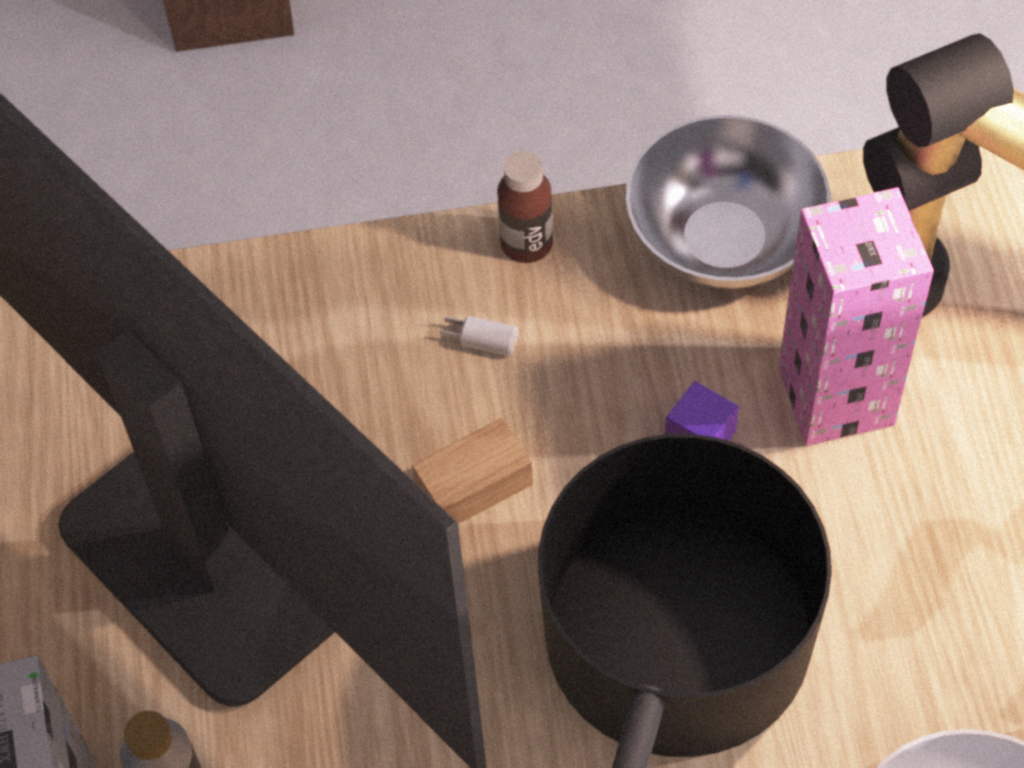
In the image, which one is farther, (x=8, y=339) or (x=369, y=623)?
(x=8, y=339)

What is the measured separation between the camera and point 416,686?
137.1 cm

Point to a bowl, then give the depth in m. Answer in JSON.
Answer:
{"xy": [724, 199], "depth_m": 1.727}

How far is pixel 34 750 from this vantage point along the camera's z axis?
130.9 cm

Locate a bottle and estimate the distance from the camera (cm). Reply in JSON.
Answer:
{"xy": [156, 743], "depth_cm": 139.3}

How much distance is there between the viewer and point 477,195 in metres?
2.820

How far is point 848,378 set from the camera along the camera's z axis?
60.44 inches

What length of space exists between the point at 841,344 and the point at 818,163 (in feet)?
0.781

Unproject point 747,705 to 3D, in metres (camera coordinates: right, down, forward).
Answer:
(0.158, 0.216, 1.420)

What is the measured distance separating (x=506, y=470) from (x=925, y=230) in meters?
0.362

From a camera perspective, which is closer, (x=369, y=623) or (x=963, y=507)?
(x=369, y=623)

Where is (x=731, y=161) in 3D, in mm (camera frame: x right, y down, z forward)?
(179, -182, 1725)

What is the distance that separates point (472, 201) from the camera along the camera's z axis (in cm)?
281.6

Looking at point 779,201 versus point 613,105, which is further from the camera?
point 613,105

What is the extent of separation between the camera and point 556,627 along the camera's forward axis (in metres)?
1.415

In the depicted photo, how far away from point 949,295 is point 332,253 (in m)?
0.496

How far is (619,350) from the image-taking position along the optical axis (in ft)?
5.447

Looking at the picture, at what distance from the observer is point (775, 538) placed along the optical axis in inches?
60.67

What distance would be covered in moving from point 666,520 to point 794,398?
140mm
